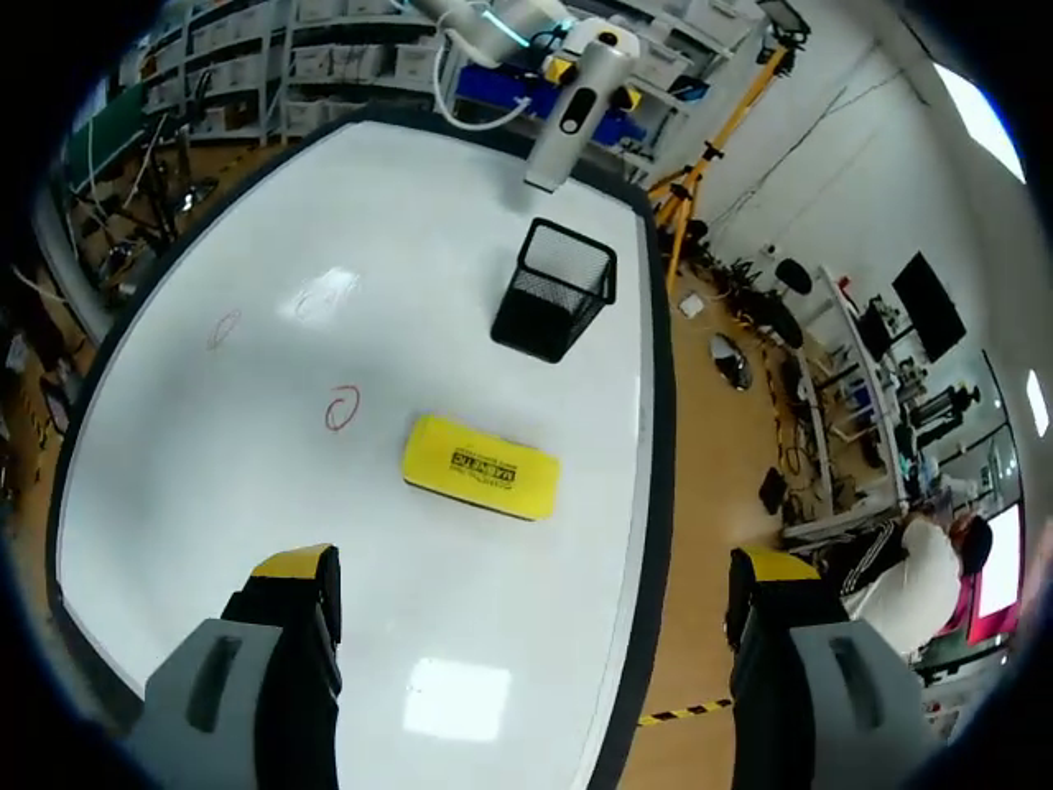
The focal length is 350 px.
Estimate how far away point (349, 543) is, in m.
0.203
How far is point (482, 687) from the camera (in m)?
0.187
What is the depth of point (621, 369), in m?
0.355
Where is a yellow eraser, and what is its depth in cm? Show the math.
Location: (466, 464)
Opposite edges: (407, 444), (555, 493)
Apparent size = sqrt((555 - 407)^2 + (493 - 444)^2) = 156 px
True size ≈ 11.0 cm
Distance from the camera = focal length * true size / apparent size = 350 * 11.0 / 156 = 24.7 cm
